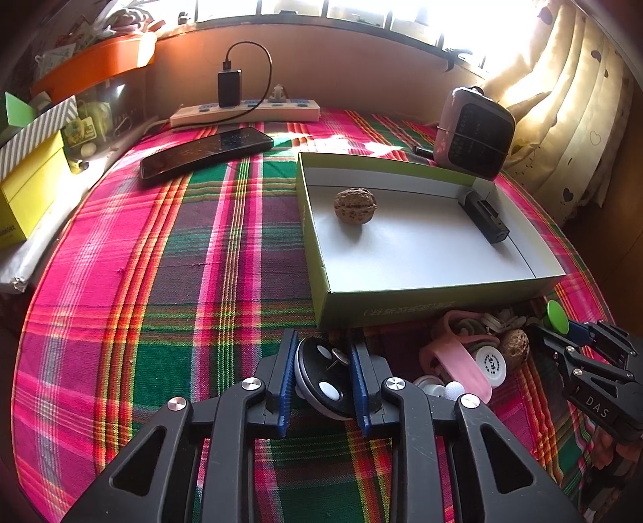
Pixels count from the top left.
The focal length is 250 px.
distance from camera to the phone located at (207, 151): 230 mm
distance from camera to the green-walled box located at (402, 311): 127 mm
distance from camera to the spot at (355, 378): 89 mm
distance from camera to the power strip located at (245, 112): 319 mm
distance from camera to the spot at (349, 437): 100 mm
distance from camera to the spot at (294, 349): 106 mm
